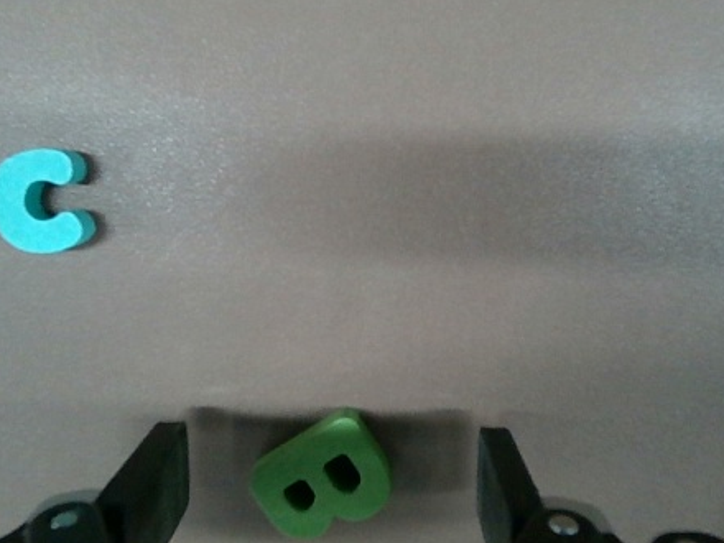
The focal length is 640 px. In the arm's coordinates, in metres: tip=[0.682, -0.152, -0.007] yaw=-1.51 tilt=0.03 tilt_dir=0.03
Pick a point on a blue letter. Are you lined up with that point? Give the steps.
Blue letter: at (43, 201)
Spot straight below the gripper: (332, 468)
Error right in the picture ~ -0.069 m
Error up in the picture ~ 0.070 m
Picture right, in the arm's axes = (cos(yaw), sin(yaw)) = (cos(-1.51), sin(-1.51)) = (0.061, -0.998)
Picture up, in the arm's axes = (-sin(yaw), cos(yaw)) = (0.998, 0.061)
Move = error right * picture right + error up * picture up = -0.069 * (0.061, -0.998) + 0.070 * (0.998, 0.061) = (0.066, 0.073) m
Target = tip + move = (0.682, -0.152) + (0.066, 0.073) = (0.748, -0.079) m
Length of the move = sqrt(0.066**2 + 0.073**2) = 0.098 m
Lined up (within 0.02 m)? 0.098 >= 0.02, so no
